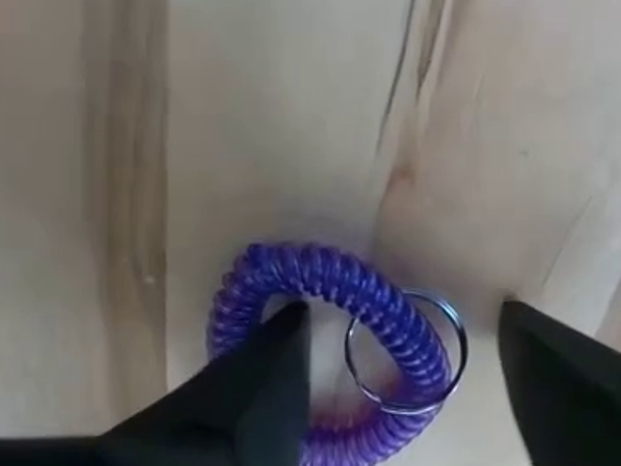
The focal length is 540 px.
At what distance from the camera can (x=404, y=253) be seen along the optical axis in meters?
0.094

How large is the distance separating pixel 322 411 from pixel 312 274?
3.3cm

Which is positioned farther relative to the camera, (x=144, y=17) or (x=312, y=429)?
(x=312, y=429)

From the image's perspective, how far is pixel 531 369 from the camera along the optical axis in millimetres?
86

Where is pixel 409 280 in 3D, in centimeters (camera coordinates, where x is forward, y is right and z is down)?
(9.7, 1.8, 0.9)

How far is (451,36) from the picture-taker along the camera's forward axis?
0.256 ft

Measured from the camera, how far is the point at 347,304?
0.298 ft

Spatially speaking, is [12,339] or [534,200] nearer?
[534,200]

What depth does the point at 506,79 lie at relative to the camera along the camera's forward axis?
0.080m

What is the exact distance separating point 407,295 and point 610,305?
0.038 m

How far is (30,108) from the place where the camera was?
3.47 inches

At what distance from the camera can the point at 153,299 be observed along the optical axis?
0.336ft

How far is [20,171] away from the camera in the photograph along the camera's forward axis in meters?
0.093

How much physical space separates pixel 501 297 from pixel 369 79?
0.152 feet

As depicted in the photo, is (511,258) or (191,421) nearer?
(191,421)

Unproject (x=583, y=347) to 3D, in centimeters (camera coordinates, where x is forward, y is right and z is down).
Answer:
(7.9, 4.1, 1.7)

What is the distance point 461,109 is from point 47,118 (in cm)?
6.4

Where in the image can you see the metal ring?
(402, 352)
